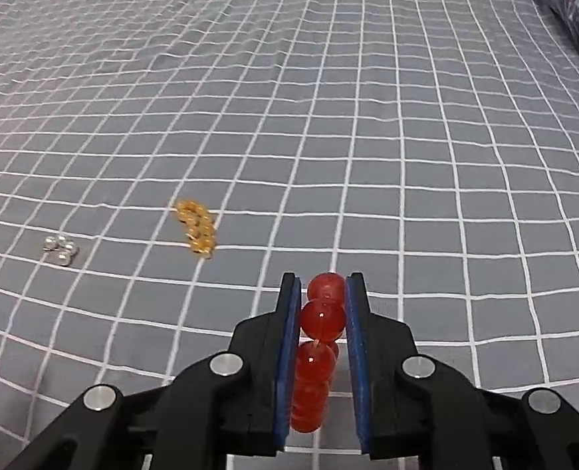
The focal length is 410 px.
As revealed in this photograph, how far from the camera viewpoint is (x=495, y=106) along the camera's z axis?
420 millimetres

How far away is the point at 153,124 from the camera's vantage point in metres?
0.435

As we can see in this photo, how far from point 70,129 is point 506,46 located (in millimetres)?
631

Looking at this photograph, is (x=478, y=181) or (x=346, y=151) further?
(x=346, y=151)

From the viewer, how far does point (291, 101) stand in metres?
0.451

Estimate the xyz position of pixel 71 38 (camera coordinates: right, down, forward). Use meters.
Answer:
(-0.431, -0.359, 0.641)

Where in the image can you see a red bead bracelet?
(316, 352)

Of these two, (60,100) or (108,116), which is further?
(60,100)

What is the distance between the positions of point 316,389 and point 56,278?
272 mm

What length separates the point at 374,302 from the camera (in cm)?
27.6

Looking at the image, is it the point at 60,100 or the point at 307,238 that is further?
the point at 60,100

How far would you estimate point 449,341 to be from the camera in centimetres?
25.1

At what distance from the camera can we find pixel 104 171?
0.390 m

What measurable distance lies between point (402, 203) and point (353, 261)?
7.4 cm

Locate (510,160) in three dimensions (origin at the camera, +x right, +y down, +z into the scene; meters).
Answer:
(0.217, -0.070, 0.357)

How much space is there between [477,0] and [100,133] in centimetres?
67.1

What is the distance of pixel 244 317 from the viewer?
0.908 ft

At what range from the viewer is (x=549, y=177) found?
334mm
